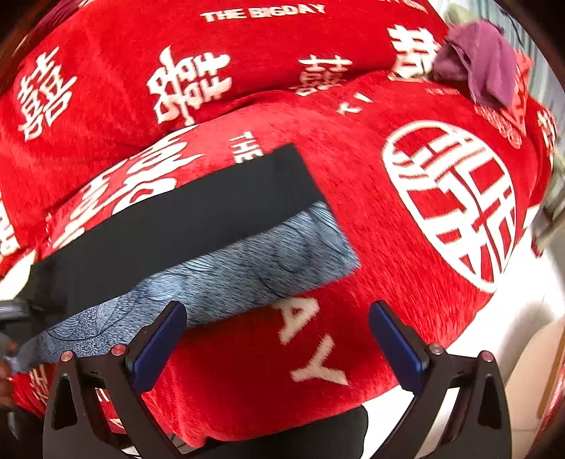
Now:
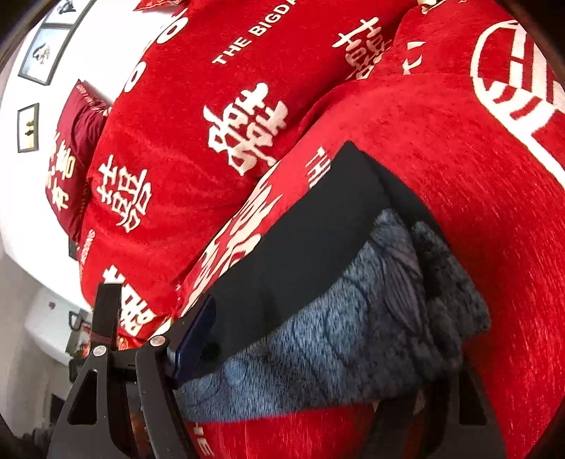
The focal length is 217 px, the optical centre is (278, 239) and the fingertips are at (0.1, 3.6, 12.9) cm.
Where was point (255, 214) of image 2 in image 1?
[166, 161]
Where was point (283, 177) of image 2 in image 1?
[203, 140]
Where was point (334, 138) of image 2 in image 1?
[263, 130]
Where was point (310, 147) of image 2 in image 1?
[237, 126]
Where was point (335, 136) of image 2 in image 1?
[265, 129]
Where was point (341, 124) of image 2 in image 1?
[272, 122]
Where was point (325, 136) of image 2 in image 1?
[254, 124]
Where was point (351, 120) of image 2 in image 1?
[282, 124]
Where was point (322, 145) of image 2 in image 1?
[250, 131]
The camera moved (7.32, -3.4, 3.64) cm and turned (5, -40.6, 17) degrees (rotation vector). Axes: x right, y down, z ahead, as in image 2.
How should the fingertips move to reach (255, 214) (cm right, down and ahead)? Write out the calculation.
In image 1: (166, 161)
Lens distortion: too large to triangulate
Depth by eye ~ 35.1 cm
Right of the camera = (x - centre x) * depth / focal length = (255 - 278) * 35.1 / 217 = -3.7 cm
Down from the camera = (y - centre y) * depth / focal length = (214 - 239) * 35.1 / 217 = -4.0 cm
From the fingertips = (right, down, depth) - fingertips = (-3.7, -4.0, 35.1) - (0.1, 3.6, 12.9) = (-3.8, -7.6, 22.2) cm
Between the fingers? no
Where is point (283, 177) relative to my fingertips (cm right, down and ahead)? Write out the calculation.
In image 1: (203, 140)
Lens distortion: too large to triangulate
Depth by eye ~ 34.4 cm
Right of the camera ~ 0.7 cm
Down from the camera ~ -10.0 cm
From the fingertips = (right, down, depth) - fingertips = (0.7, -10.0, 34.4) - (0.1, 3.6, 12.9) = (0.6, -13.6, 21.5) cm
Between the fingers? no
